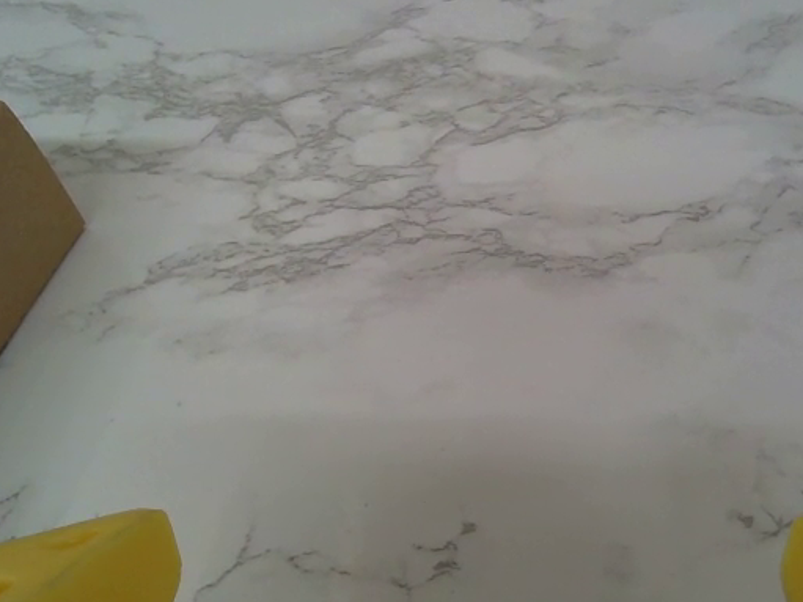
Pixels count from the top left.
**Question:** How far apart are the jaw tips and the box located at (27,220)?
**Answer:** 7.2 in.

